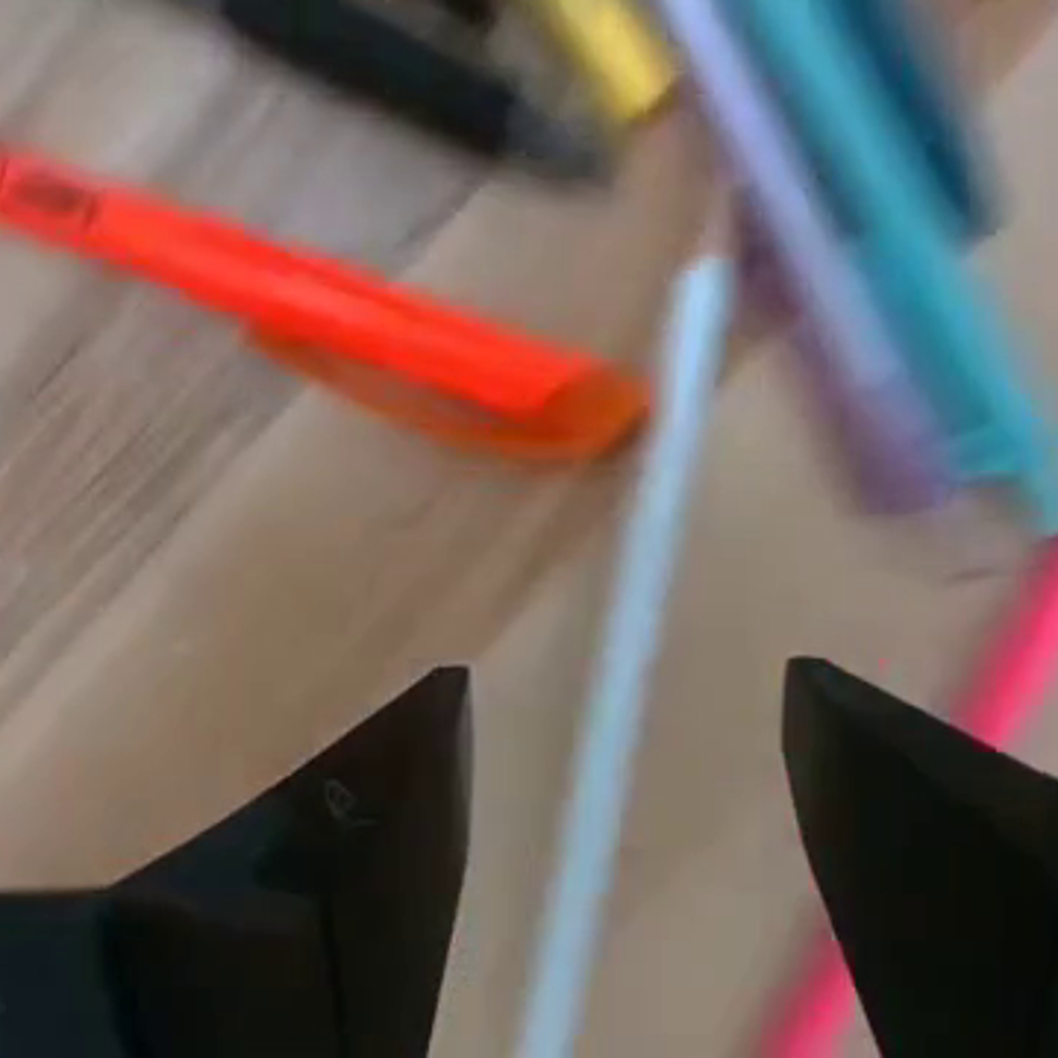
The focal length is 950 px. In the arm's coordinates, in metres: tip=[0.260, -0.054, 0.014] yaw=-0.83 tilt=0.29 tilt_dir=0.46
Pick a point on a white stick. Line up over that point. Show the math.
White stick: at (639, 559)
Going straight down, the gripper lands at: (592, 660)
Offset right in the image ≈ 0.006 m
Offset up in the image ≈ 0.013 m
Image right, in the arm's axes = (cos(yaw), sin(yaw)) = (cos(-0.83), sin(-0.83)) = (0.675, -0.738)
Image up, in the arm's axes = (-sin(yaw), cos(yaw)) = (0.738, 0.675)
Move = offset right · image right + offset up · image up = 0.006 · (0.675, -0.738) + 0.013 · (0.738, 0.675) = (0.014, 0.004) m
Target = tip + move = (0.260, -0.054) + (0.014, 0.004) = (0.274, -0.050) m
Distance to move = √(0.014² + 0.004²) = 0.015 m
Lined up before the move (within 0.02 m)? 0.015 < 0.02, so yes
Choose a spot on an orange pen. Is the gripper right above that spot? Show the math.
Orange pen: at (145, 236)
Going straight down, the gripper lands at: (592, 660)
Offset right in the image ≈ -0.058 m
Offset up in the image ≈ 0.056 m
Image right, in the arm's axes = (cos(yaw), sin(yaw)) = (cos(-0.83), sin(-0.83)) = (0.675, -0.738)
Image up, in the arm's axes = (-sin(yaw), cos(yaw)) = (0.738, 0.675)
Move = offset right · image right + offset up · image up = -0.058 · (0.675, -0.738) + 0.056 · (0.738, 0.675) = (0.002, 0.081) m
Target = tip + move = (0.260, -0.054) + (0.002, 0.081) = (0.262, 0.027) m
Distance to move = √(0.002² + 0.081²) = 0.081 m
Lined up (within 0.02 m)? 0.081 ≥ 0.02, so no
